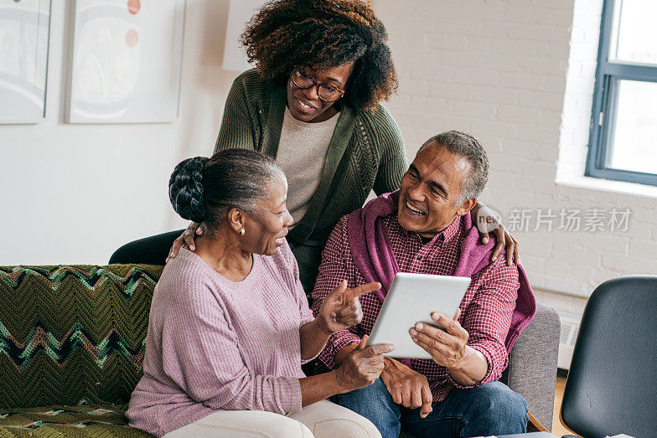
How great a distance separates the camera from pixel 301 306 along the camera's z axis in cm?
210

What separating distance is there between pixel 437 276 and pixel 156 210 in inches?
93.5

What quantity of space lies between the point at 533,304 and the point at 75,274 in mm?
1274

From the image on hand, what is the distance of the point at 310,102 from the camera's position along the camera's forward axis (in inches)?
87.7

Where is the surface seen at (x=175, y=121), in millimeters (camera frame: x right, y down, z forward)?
(-755, -480, 3835)

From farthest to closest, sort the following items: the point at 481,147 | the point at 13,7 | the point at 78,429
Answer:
the point at 13,7
the point at 481,147
the point at 78,429

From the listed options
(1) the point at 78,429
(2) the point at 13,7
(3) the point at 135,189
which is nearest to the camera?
(1) the point at 78,429

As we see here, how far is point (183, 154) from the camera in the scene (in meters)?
3.93

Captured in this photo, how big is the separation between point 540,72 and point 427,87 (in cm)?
62

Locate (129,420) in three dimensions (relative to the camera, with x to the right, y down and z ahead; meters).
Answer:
(-0.48, 0.49, 1.89)

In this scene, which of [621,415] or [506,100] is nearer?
[621,415]

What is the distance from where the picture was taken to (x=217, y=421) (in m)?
1.75

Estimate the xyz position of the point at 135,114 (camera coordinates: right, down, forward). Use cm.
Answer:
(-88, -48, 355)

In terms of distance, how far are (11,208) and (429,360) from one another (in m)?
1.87

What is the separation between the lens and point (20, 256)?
3.19 metres

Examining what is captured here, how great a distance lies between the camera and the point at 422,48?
14.1ft

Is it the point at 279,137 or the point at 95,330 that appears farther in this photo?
the point at 279,137

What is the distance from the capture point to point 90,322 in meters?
2.01

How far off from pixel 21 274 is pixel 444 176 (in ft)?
3.74

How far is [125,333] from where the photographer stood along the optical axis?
206cm

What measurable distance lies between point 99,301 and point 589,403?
1.33 m

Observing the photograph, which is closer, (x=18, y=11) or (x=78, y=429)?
(x=78, y=429)

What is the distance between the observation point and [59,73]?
10.4ft
